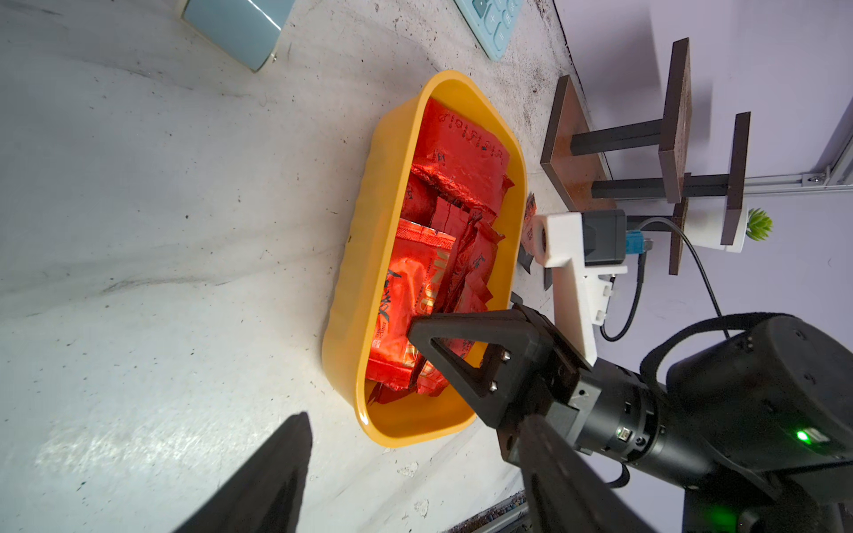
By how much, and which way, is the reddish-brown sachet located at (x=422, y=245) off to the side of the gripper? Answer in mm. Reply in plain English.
Best guess: 2 millimeters right.
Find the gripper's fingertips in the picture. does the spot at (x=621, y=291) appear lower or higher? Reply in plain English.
The spot at (x=621, y=291) is higher in the picture.
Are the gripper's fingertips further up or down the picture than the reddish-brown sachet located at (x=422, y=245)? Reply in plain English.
In the picture, the gripper's fingertips appear further down.
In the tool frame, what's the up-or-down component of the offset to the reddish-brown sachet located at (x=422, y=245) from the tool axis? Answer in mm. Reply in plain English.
Offset is 6 millimeters up.
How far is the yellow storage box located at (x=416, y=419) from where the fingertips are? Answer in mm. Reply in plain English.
146 millimeters from the fingertips.
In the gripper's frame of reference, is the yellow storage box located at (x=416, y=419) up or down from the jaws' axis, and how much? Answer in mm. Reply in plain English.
It's 114 millimeters down in the gripper's frame.
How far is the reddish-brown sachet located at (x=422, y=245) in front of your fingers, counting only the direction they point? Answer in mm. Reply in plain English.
I'd say 124 millimeters.
